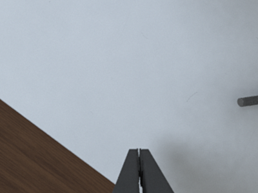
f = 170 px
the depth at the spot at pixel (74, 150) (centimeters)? 19.5 centimeters, roughly.
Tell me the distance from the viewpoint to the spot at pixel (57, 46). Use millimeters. Depth: 171 millimeters.
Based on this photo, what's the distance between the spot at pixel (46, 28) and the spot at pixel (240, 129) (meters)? ~0.245 meters
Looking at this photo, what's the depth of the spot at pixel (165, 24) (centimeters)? About 17.3 centimeters from the camera.
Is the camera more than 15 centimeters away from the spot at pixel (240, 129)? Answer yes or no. yes
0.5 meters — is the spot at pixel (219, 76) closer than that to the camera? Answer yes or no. yes
